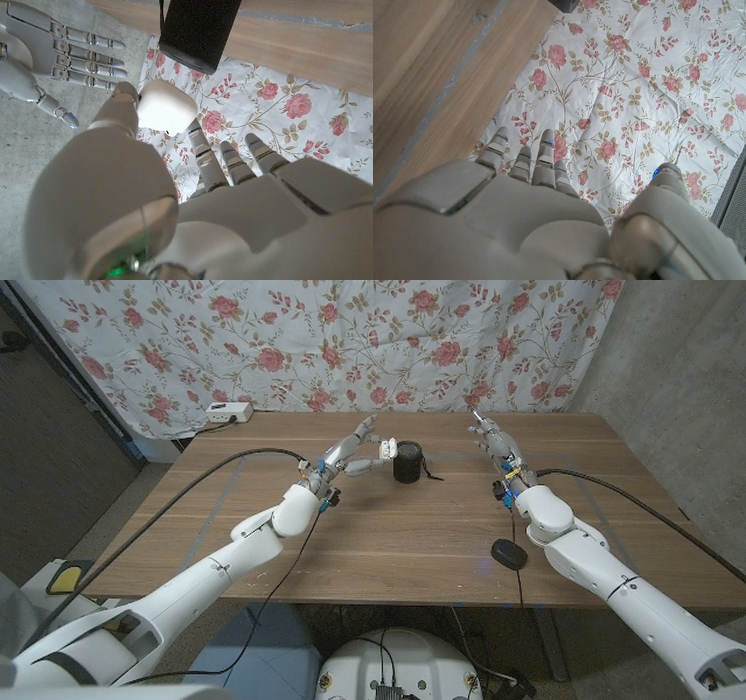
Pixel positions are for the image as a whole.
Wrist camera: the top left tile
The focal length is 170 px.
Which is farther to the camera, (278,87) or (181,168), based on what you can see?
(181,168)

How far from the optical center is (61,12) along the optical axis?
707 millimetres

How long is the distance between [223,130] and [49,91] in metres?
0.730

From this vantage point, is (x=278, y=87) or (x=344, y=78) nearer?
(x=344, y=78)

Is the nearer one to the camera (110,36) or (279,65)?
(279,65)

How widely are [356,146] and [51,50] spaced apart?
2.035 feet

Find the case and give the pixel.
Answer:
(166,107)

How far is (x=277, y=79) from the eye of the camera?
48.0cm

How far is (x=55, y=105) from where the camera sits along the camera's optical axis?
289mm

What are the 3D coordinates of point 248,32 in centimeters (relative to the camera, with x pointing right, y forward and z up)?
(11.8, 32.5, 18.7)

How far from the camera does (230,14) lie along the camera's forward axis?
7.74 inches

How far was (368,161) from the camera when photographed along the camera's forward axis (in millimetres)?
357

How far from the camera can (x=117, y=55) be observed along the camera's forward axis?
88.6 cm

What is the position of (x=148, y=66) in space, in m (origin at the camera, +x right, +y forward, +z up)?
(-0.183, 0.860, 0.326)

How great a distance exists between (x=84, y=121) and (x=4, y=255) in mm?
712

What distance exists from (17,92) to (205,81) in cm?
51.0

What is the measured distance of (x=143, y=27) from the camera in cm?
72.3

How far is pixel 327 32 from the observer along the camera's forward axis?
0.715ft
